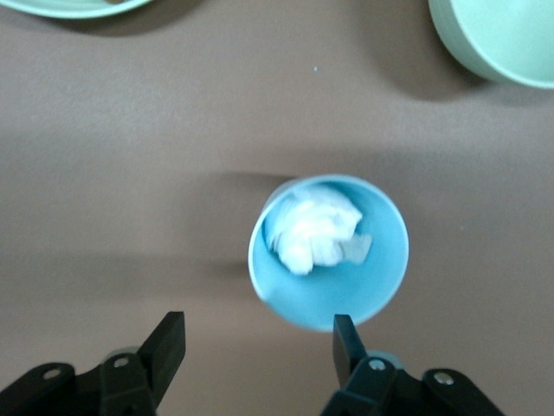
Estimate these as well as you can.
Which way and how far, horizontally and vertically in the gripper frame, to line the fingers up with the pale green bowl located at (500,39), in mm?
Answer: Right by 152 mm; up by 168 mm.
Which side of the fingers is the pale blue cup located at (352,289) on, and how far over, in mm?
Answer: Right by 52 mm.
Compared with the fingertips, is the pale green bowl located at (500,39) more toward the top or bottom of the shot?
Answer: Top.
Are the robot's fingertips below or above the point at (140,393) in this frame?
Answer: Above.
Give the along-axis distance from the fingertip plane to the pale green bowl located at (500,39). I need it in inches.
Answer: Approximately 2.5 in.
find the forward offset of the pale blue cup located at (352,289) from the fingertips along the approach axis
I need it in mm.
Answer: Approximately 29 mm.
